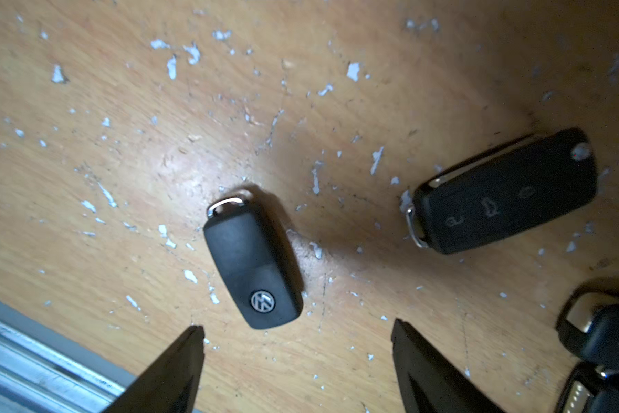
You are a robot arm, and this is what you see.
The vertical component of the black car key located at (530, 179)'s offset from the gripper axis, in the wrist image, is two inches up.
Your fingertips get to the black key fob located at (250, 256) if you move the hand one inch to the left, one inch up and one inch forward.
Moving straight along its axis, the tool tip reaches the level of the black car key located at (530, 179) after one inch.
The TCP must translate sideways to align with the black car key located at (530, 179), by four inches to the right.
